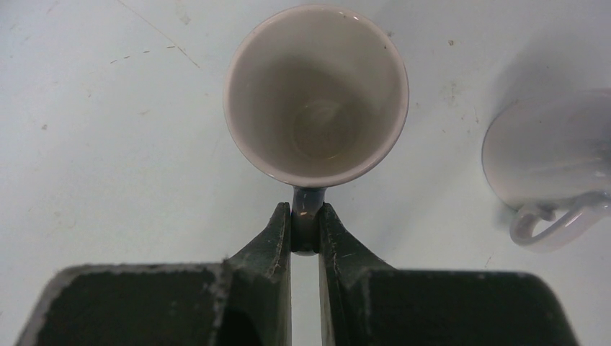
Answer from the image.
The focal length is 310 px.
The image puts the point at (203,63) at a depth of 23.5 centimetres.
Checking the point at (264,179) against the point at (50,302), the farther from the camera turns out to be the point at (264,179).
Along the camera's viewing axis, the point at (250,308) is 3.2 centimetres out.
